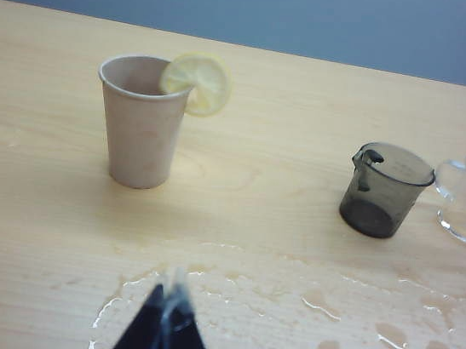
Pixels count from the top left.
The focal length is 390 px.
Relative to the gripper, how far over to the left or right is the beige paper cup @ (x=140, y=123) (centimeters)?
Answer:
Estimate: 4.0 cm to the left.
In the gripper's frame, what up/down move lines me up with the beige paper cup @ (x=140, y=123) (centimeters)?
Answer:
It's 4.4 cm down.
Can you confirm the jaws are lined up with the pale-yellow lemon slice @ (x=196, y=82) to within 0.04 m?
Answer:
yep
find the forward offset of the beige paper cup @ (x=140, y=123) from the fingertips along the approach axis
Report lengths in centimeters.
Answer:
Around 19.1 cm forward.
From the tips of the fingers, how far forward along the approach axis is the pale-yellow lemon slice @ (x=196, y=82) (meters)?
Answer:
Close to 0.212 m.
